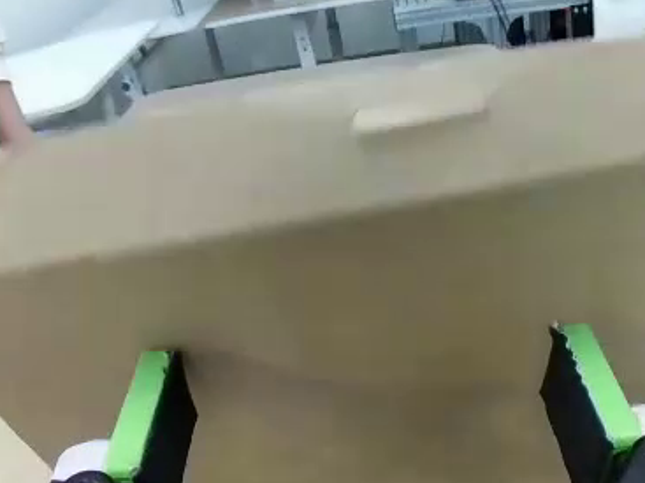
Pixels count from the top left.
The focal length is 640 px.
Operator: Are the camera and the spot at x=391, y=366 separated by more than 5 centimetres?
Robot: Yes.
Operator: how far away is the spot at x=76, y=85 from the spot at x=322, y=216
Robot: ~127.4 centimetres.
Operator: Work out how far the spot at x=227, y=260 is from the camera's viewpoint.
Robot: ~11.6 centimetres.
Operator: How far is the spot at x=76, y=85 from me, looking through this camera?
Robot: ~123.3 centimetres.
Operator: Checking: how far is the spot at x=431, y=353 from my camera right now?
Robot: ~12.7 centimetres.
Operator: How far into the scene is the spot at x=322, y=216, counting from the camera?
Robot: ~11.1 centimetres.
